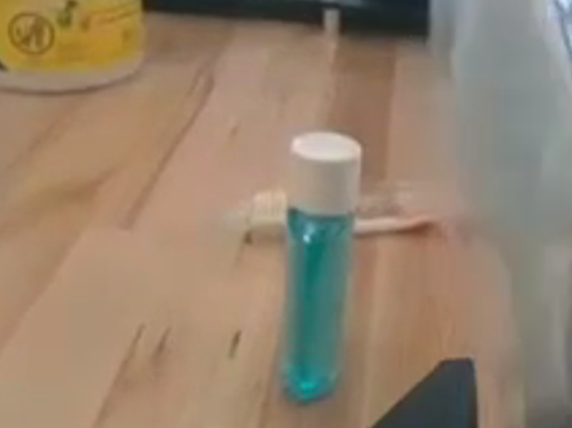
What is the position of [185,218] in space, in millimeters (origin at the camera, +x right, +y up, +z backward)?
(-44, -2, -427)

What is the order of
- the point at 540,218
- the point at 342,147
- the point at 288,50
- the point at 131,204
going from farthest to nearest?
the point at 288,50 > the point at 131,204 > the point at 342,147 > the point at 540,218

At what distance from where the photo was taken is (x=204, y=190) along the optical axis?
0.449 m

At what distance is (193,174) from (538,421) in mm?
373

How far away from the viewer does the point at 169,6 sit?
2.316ft

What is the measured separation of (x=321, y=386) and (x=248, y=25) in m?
0.429

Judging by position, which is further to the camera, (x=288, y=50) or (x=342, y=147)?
(x=288, y=50)

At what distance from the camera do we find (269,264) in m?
0.390

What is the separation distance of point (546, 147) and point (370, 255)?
11.72 inches

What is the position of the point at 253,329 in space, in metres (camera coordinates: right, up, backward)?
(-0.011, -0.045, -0.349)

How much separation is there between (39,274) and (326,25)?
0.368 metres

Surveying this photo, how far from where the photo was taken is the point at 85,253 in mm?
398

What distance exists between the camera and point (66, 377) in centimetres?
32.8

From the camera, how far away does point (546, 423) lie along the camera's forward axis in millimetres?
101

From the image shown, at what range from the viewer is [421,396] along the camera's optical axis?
0.090 m

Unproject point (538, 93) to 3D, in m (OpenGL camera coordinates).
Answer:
(0.029, 0.014, -0.099)

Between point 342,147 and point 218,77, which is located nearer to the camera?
point 342,147

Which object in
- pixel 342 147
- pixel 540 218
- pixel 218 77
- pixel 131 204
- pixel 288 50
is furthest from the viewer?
pixel 288 50

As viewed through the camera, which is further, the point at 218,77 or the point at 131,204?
the point at 218,77

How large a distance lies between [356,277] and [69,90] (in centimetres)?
25.5

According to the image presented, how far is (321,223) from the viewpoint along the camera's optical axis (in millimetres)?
283

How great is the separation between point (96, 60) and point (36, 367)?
263 millimetres

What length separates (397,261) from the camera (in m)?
0.391
